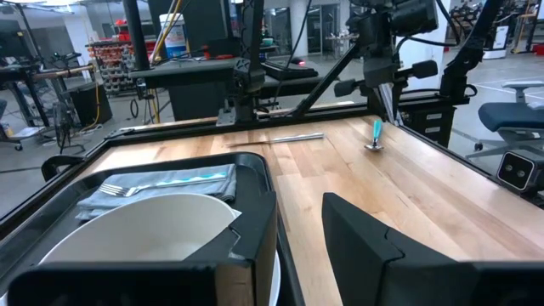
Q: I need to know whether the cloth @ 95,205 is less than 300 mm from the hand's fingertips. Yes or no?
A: No.
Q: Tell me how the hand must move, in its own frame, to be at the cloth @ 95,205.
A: 292 mm left / 163 mm down / 279 mm forward.
